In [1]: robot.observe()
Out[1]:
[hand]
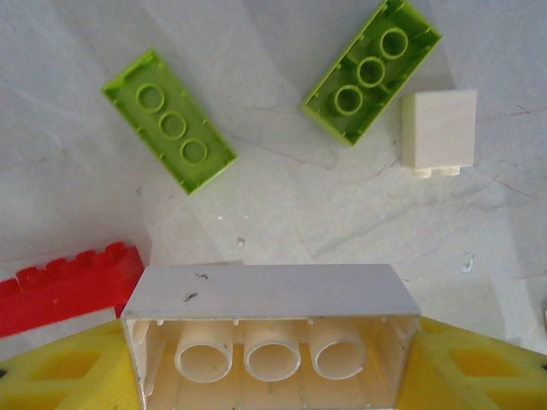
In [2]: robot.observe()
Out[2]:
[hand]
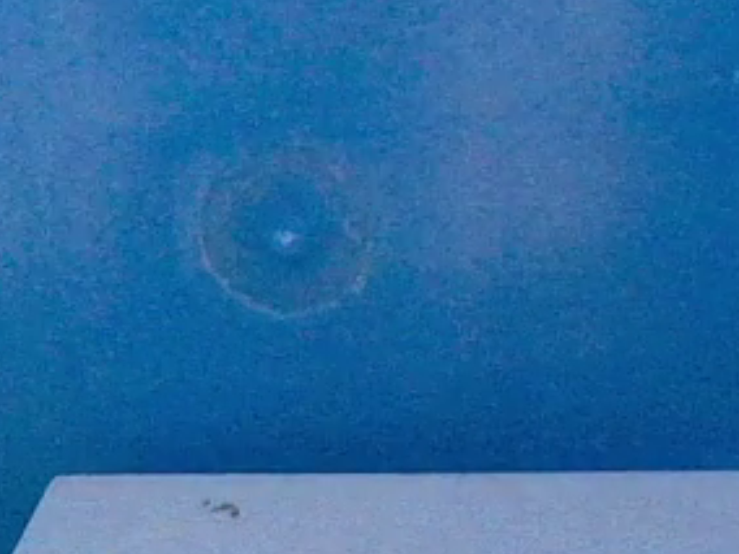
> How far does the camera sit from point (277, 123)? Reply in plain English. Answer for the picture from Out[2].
Point (277, 123) lies at roughly 9.3 cm from the camera.
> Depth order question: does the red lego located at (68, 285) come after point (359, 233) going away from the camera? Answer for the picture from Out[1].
no
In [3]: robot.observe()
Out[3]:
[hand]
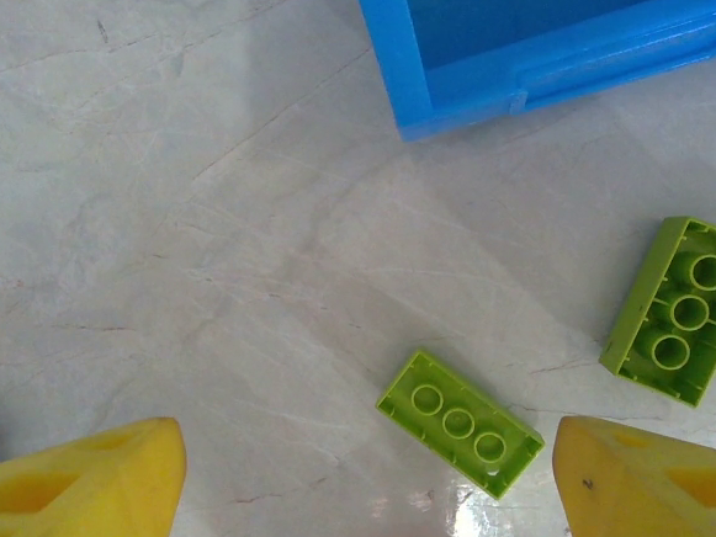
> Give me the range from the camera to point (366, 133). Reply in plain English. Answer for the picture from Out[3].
From where the picture was taken, point (366, 133) is about 20.8 cm away.
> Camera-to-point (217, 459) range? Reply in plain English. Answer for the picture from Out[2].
In camera coordinates, point (217, 459) has a depth of 10.1 cm.
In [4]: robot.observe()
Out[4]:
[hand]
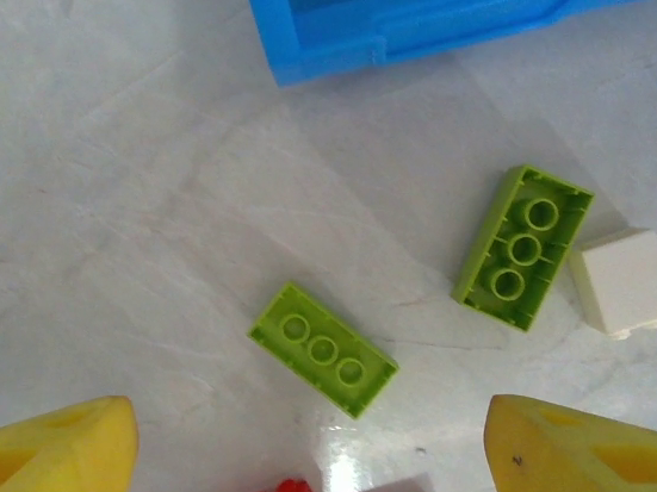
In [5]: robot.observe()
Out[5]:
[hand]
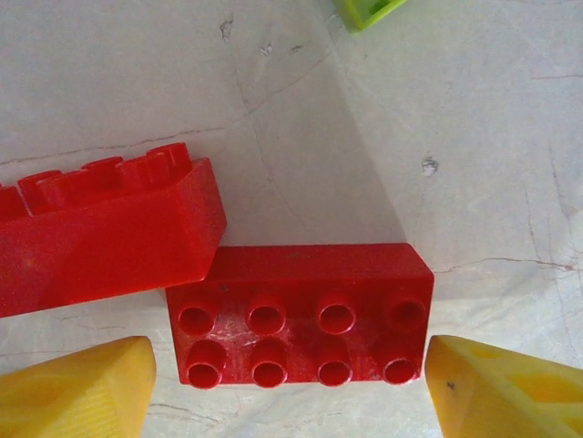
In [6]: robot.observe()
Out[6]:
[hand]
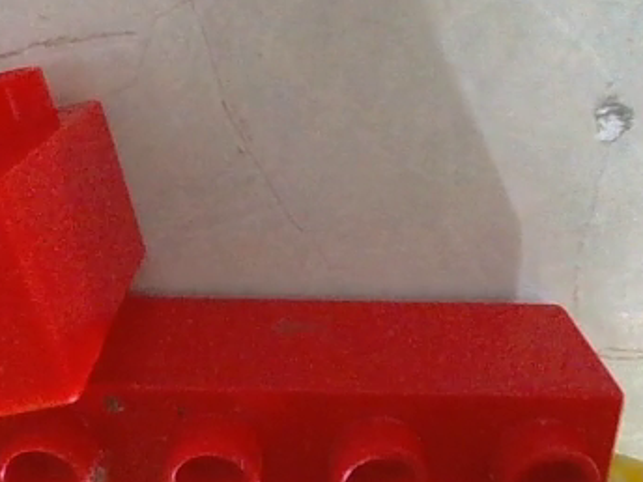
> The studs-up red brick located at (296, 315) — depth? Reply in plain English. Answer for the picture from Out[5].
The camera is separated from the studs-up red brick located at (296, 315) by 8.6 cm.
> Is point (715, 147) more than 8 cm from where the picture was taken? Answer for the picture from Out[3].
yes
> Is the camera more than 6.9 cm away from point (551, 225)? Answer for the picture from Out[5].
yes
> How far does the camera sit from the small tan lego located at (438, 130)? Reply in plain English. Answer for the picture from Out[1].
The small tan lego located at (438, 130) is at a depth of 16.6 cm.
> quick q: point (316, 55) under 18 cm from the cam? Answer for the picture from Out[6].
yes
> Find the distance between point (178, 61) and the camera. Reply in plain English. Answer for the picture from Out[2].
Point (178, 61) has a depth from the camera of 9.1 cm.
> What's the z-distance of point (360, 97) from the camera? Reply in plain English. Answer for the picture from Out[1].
Point (360, 97) is at a depth of 15.4 cm.
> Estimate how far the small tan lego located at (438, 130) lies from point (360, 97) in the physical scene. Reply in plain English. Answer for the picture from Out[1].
A string stretched from point (360, 97) to the small tan lego located at (438, 130) would measure 4.6 cm.
